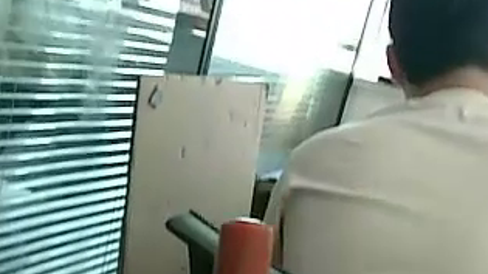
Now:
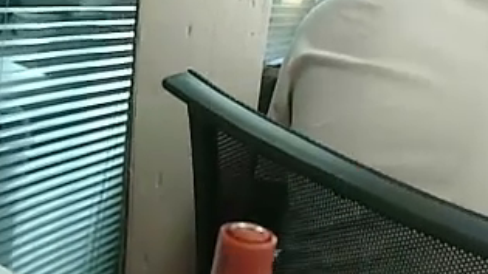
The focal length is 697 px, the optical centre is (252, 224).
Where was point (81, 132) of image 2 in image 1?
[76, 249]
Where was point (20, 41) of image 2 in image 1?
[20, 165]
